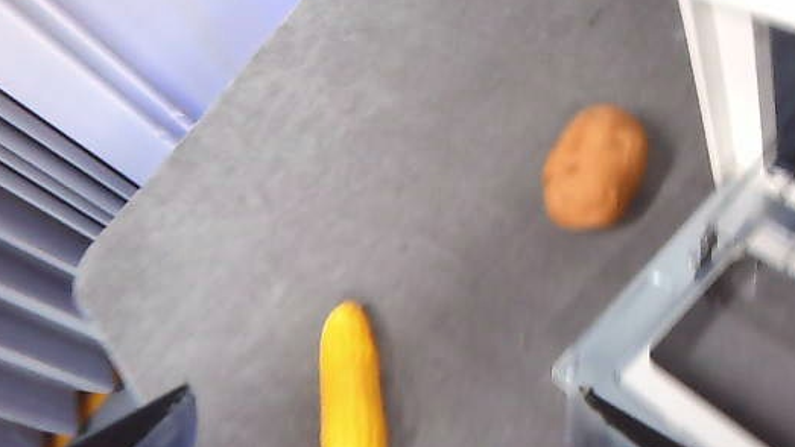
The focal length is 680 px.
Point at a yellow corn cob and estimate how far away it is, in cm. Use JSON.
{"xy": [351, 400], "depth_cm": 47.7}
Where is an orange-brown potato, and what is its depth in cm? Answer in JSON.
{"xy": [595, 166], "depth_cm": 44.5}
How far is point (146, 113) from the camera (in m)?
1.346
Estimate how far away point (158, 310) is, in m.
0.650
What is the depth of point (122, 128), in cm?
133.2
